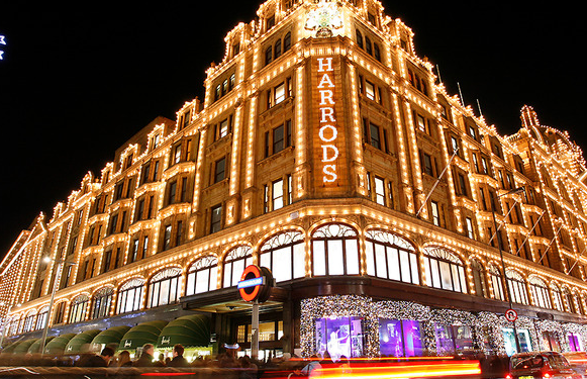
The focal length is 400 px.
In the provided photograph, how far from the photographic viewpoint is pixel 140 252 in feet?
122

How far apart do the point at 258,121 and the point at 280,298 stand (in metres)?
14.5

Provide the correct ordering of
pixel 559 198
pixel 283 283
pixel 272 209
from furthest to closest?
pixel 559 198, pixel 272 209, pixel 283 283

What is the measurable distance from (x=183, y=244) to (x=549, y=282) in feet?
116

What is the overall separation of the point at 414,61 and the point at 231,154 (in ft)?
65.9

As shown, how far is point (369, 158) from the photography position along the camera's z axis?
26524mm

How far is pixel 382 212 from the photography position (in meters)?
24.0

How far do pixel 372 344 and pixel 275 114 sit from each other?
17214 millimetres

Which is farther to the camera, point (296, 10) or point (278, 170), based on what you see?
point (296, 10)

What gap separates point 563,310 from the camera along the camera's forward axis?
3945 centimetres

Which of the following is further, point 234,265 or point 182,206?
point 182,206

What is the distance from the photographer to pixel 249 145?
3017 cm

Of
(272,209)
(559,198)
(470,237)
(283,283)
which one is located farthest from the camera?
(559,198)

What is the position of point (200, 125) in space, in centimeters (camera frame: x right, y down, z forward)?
(-859, -596, 3734)

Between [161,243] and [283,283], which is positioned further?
[161,243]

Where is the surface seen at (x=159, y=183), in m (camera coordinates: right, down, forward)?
(-13.04, -0.66, 39.50)

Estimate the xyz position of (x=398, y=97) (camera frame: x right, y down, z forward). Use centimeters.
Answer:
(853, -750, 3207)

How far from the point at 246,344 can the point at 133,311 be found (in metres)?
12.6

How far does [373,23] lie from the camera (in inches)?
1440

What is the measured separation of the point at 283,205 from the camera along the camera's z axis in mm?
25735

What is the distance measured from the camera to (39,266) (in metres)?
56.7

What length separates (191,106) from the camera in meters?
41.7

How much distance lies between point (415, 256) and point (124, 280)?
25.9 meters
